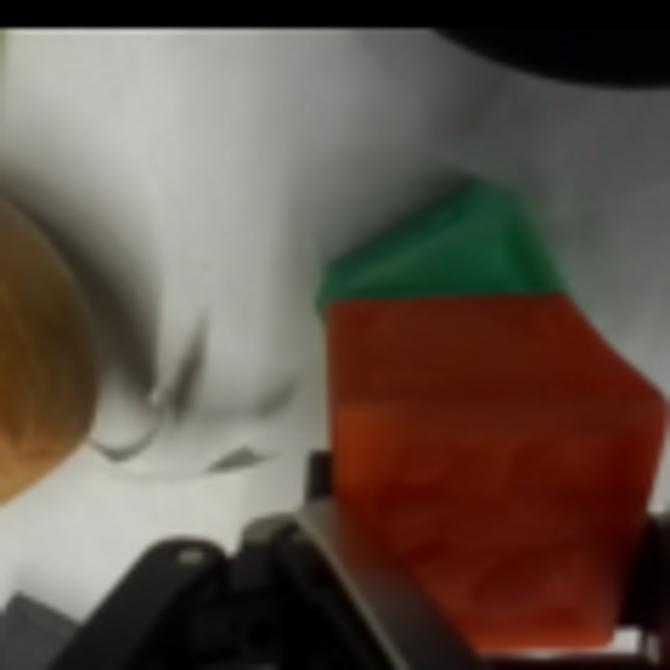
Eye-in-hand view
How far is the green cube near 447,250 from where the picture was taken?
=> It's about 15.9 centimetres away.
Estimate depth: the spot at 318,346.
=> Around 21.9 centimetres.
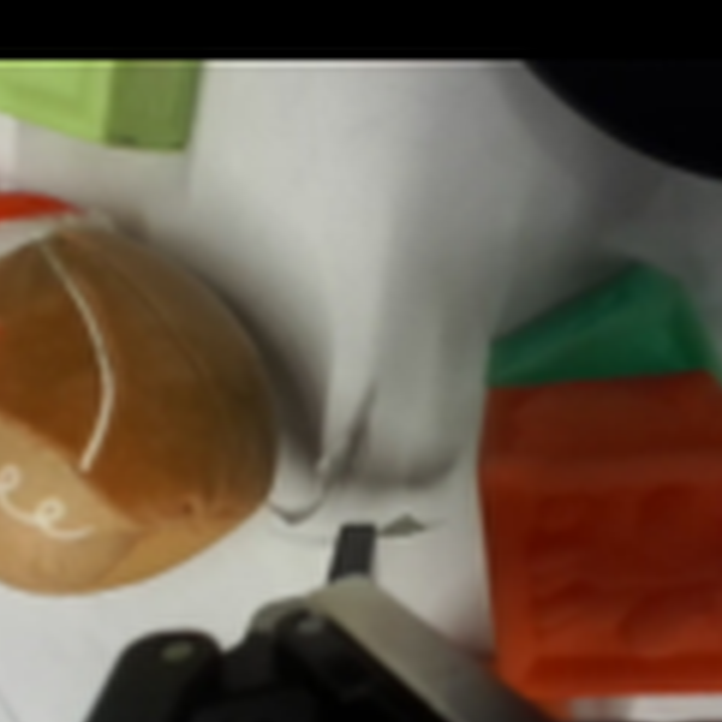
How far is the spot at 647,187 from where the picture was taken?
=> It's about 21.5 centimetres away.
Estimate depth: the brown plush toy near 68,402.
=> Around 16.9 centimetres.
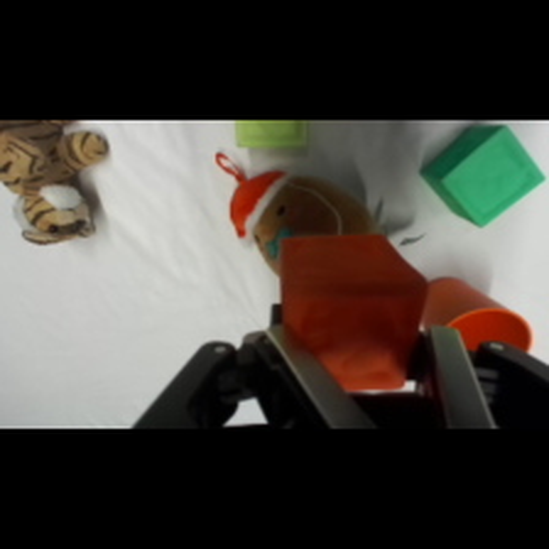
How far is the small toy tiger near 47,177 from where the picture was taken?
=> It's about 27.1 centimetres away.
Estimate depth: the red cube near 349,307.
=> Around 11.2 centimetres.
